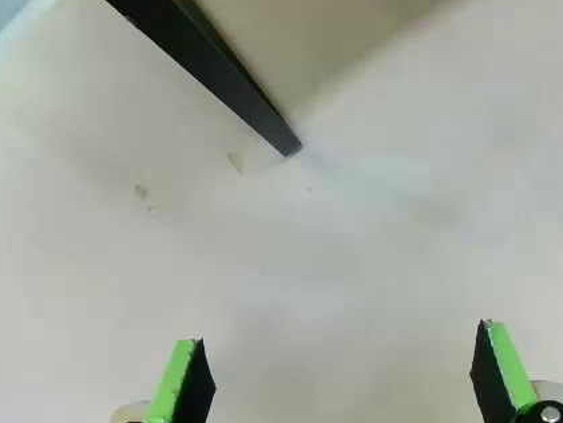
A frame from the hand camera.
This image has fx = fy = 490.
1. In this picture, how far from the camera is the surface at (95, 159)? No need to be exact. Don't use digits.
Twenty-nine centimetres.
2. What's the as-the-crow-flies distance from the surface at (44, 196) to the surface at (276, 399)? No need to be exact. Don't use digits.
Nineteen centimetres.
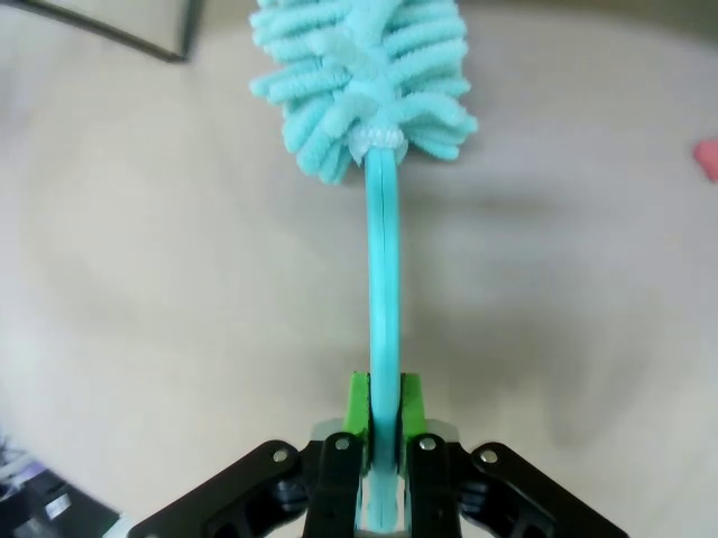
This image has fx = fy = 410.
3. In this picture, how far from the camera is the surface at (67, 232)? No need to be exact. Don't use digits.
Twenty-seven centimetres.
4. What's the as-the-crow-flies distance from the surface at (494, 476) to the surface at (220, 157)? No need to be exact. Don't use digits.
Twenty-one centimetres.
